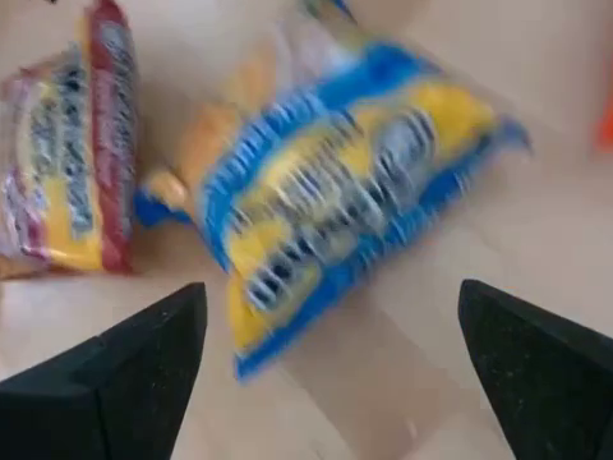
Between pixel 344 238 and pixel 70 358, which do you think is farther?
pixel 344 238

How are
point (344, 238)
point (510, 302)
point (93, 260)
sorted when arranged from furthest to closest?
point (93, 260)
point (344, 238)
point (510, 302)

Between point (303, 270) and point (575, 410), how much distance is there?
8.9 cm

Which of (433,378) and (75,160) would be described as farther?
(75,160)

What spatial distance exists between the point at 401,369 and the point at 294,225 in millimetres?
72

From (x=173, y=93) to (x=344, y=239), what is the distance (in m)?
0.150

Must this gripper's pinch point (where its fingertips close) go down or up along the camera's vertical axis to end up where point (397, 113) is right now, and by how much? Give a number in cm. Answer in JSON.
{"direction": "up", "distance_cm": 5.8}

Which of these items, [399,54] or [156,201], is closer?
[399,54]

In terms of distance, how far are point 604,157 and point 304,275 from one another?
0.115 m

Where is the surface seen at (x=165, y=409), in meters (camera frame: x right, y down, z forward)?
(-0.025, 0.032, 0.074)

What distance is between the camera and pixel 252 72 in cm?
17.9

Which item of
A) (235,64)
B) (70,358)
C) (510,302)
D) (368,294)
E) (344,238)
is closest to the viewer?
(70,358)

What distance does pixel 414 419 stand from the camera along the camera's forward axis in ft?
0.516

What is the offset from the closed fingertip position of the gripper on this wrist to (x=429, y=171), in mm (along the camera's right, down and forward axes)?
(34, -39, 33)

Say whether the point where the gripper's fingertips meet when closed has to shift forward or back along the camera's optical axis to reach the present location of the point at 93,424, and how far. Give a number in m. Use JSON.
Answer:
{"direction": "back", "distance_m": 0.057}

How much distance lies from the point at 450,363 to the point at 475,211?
0.059 m

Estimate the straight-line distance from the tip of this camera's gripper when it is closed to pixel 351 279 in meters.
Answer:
0.043

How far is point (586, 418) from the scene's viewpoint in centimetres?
6.6

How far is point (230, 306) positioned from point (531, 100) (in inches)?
5.46

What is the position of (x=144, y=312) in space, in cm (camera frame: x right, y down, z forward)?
(-3.3, 1.7, 8.3)

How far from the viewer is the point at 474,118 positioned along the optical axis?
14.1 cm

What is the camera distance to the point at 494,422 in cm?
14.7

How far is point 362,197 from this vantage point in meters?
0.140

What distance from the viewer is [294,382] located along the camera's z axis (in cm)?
17.8

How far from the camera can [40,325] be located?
24.1 centimetres

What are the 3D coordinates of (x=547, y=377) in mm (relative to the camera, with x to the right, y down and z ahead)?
(43, 26, 74)

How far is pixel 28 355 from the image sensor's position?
0.789 ft
